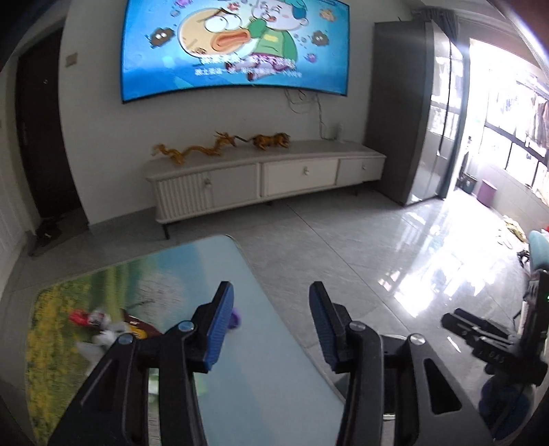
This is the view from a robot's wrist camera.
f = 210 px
Operator: Give the depth of the spot at [250, 328] relative to the camera. A rough figure will do.
Robot: around 30 cm
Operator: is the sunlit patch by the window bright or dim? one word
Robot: bright
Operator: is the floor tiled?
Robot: yes, shiny grey tiles
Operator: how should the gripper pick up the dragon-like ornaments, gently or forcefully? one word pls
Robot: gently
Operator: How much extra depth does the grey cabinet near [408, 113] have over the point near [192, 271]? A rough figure will do.
Robot: around 85 cm
Operator: camera to the spot at [189, 109] longer than camera to the spot at [364, 299]? (yes/no)
Robot: yes
Operator: What's the range from the camera to the long white TV cabinet near [264, 178]? A rough figure will do.
Robot: around 123 cm
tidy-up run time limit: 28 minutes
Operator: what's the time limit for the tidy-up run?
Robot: 28 minutes
